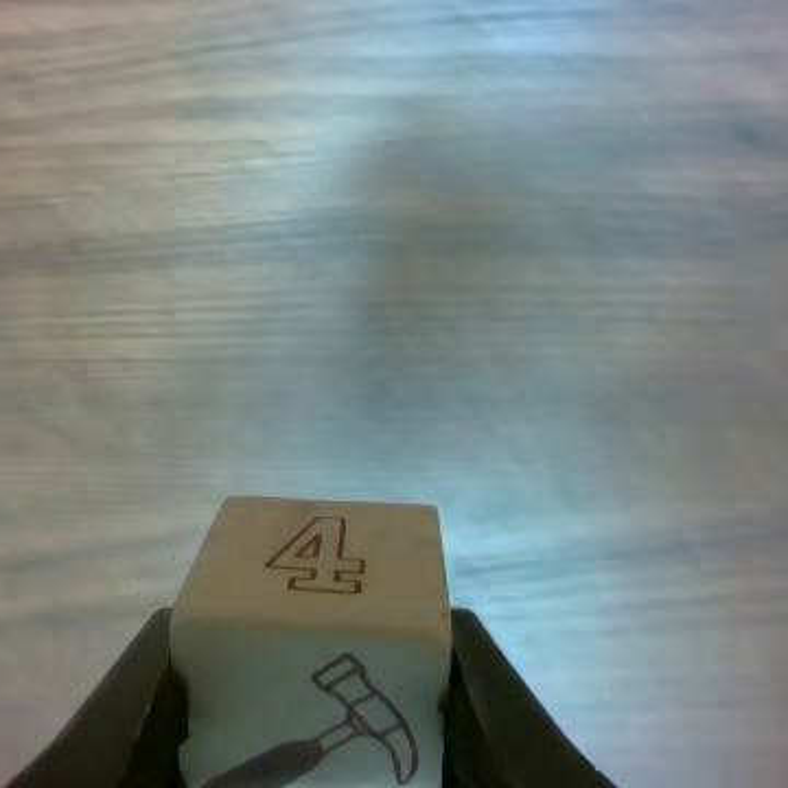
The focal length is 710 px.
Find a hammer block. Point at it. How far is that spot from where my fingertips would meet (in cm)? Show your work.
Where the fingertips would meet: at (307, 652), depth ~ 9.5 cm
Hammer block: at (311, 609), depth ~ 8.3 cm
Forward = object depth - fingertip depth = 8.3 - 9.5 = -1.2 cm
Right of the fingertips ~ 0.1 cm
Down from the fingertips ~ -0.9 cm
Total distance = sqrt(forward**2 + right**2 + down**2) = sqrt((-1.2)**2 + 0.1**2 + (-0.9)**2) = 1.5 cm
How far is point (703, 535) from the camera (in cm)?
20.5
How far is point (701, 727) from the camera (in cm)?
22.3
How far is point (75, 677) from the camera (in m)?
0.26
